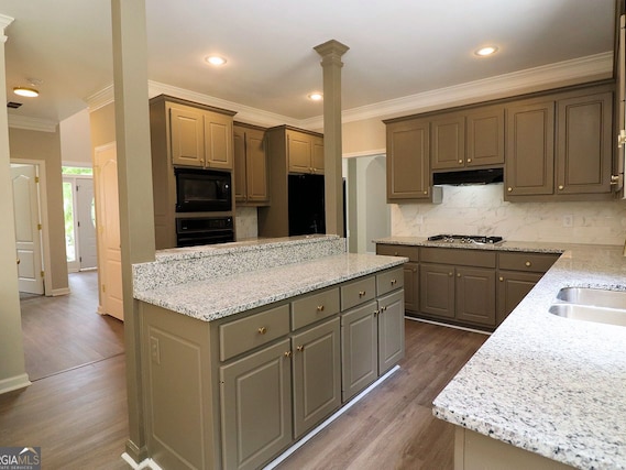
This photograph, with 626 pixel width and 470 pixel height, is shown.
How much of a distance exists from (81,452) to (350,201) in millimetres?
5359

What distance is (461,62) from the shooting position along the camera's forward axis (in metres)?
3.44

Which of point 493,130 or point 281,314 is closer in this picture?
point 281,314

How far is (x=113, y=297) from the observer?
4506mm

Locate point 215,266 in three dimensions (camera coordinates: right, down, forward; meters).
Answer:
(-0.59, 0.19, 2.21)

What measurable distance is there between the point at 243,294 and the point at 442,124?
320 cm

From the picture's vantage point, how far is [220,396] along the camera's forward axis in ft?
5.10

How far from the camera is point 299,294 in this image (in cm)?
192

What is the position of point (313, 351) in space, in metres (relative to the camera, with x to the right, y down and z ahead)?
(0.00, 0.64, 2.01)

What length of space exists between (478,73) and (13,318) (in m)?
4.70

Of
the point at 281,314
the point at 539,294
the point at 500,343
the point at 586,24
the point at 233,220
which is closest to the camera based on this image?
the point at 500,343

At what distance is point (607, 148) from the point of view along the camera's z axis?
10.2 feet

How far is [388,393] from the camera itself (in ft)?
8.40

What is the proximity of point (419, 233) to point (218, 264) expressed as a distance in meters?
3.07

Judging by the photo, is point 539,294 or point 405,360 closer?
point 539,294

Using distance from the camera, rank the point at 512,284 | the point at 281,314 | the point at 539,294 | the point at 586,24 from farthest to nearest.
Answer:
the point at 512,284
the point at 586,24
the point at 281,314
the point at 539,294

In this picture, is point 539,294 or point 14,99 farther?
point 14,99

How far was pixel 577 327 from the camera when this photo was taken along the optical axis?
3.63ft

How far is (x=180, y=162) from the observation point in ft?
12.0

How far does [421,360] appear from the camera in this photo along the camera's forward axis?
309 cm

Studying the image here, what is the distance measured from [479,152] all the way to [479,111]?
42 cm

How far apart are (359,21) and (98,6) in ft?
5.93

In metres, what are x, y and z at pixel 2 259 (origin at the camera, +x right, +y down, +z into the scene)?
(-2.31, 0.18, 2.80)
